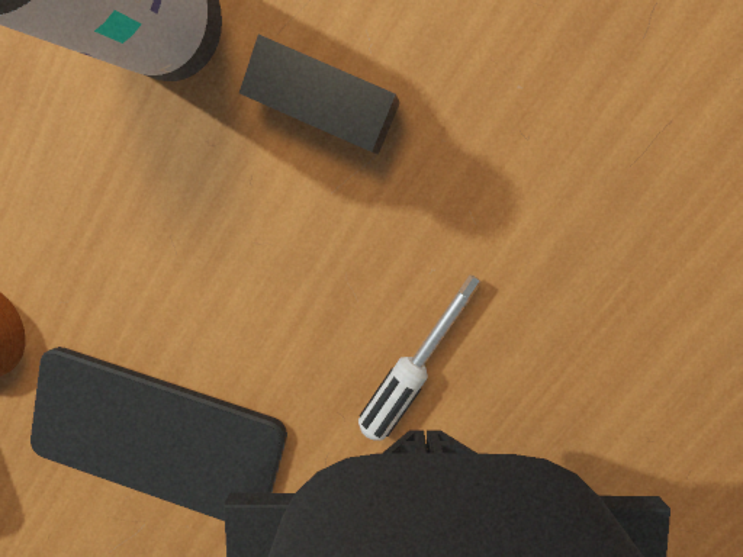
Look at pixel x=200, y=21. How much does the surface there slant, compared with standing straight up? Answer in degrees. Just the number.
1
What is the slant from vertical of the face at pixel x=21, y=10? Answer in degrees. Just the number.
1
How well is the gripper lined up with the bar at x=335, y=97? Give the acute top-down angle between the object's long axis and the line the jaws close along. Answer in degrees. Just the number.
24
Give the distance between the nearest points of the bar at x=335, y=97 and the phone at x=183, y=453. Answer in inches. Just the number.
6.0
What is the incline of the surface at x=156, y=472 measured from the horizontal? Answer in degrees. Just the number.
0
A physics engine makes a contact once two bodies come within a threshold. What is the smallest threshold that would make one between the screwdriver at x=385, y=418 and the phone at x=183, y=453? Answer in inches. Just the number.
1.7
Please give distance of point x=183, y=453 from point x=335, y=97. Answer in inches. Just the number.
8.2
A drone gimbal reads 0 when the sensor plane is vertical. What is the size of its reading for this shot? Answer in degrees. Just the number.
76
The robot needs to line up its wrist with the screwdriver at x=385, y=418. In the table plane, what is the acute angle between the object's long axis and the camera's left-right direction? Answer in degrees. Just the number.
59
